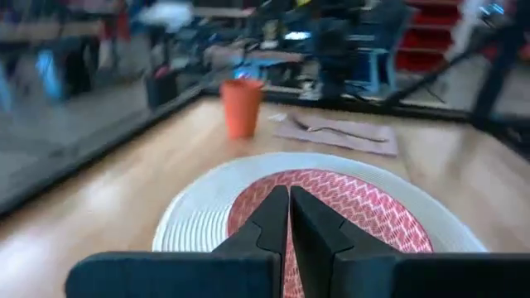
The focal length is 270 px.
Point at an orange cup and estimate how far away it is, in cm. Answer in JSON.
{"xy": [242, 93], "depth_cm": 49.2}
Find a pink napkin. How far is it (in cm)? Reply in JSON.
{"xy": [326, 136], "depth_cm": 54.0}
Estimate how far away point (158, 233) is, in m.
0.29
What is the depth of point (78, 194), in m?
0.35
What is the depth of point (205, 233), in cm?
29.4
